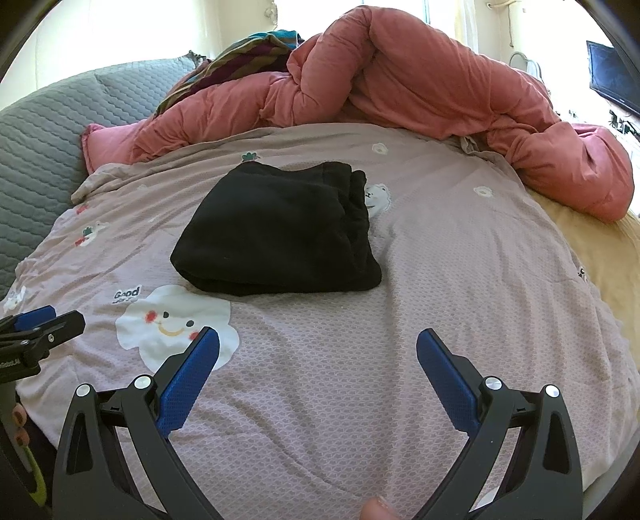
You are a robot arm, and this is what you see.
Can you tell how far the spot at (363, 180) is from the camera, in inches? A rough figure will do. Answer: 12 inches.
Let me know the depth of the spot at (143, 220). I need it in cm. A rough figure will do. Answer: 38 centimetres.
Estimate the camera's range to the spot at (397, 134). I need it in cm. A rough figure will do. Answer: 51 centimetres.
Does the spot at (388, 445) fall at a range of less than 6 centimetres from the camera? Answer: Nope.
